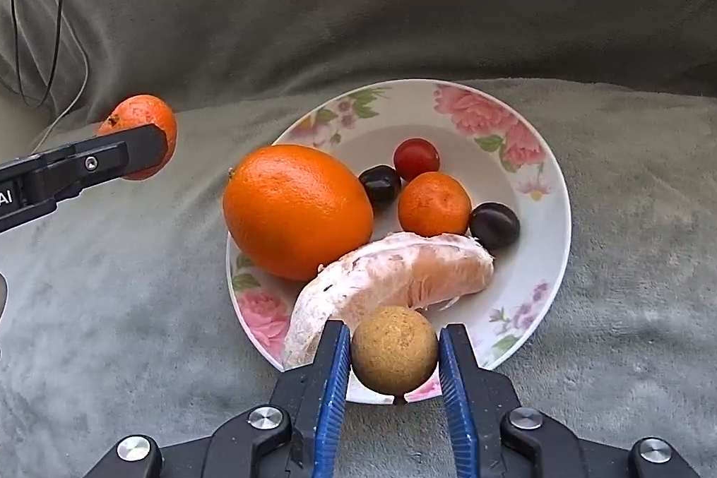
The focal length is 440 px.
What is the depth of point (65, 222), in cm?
32.6
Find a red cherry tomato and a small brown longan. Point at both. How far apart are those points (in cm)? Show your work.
Red cherry tomato: pixel (415, 157), depth ≈ 23.2 cm
Small brown longan: pixel (392, 342), depth ≈ 11.2 cm
Offset in the image plane ≈ 6.9 cm
Depth offset = 23.2 − 11.2 = 12.0 cm
Distance = √(offset in the image plane² + depth offset²) = √(6.9² + 12.0²) = 13.8 cm
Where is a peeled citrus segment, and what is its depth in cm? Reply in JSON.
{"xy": [404, 268], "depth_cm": 17.6}
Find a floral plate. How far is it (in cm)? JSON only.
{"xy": [486, 144], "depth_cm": 22.9}
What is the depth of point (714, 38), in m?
0.201
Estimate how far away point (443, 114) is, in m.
0.241
